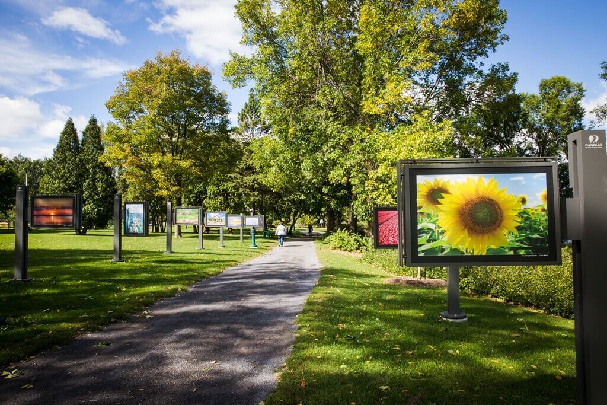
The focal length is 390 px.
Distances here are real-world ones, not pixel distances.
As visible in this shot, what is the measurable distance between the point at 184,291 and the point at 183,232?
53.4m

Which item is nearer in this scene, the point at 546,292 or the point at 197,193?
the point at 546,292

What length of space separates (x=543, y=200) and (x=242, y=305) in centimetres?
592

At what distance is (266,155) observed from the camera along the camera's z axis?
26.8m

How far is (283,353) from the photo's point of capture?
5344 millimetres

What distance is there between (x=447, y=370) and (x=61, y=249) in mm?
20281

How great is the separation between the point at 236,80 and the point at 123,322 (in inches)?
920

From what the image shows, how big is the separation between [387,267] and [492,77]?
15395 mm

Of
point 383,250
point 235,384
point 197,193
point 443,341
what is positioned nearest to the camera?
point 235,384

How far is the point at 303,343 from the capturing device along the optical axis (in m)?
5.67

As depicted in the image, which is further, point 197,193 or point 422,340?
point 197,193

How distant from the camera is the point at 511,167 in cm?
620

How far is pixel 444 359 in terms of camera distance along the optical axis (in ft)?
16.7

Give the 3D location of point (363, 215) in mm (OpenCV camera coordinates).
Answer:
(3597, 787, 23344)

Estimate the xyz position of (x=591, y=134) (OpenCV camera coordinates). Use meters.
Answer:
(2.11, -0.50, 2.84)

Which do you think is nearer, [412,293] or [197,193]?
[412,293]

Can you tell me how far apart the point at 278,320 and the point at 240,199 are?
42.3 m

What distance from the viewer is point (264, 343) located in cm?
573

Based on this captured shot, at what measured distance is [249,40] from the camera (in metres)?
25.7

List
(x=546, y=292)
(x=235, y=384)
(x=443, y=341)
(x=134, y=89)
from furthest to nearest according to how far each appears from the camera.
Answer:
1. (x=134, y=89)
2. (x=546, y=292)
3. (x=443, y=341)
4. (x=235, y=384)

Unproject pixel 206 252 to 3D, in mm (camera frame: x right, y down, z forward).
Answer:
(-5123, 2663, 20438)

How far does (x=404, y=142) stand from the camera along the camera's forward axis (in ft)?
46.3

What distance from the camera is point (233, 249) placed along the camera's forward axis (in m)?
23.8
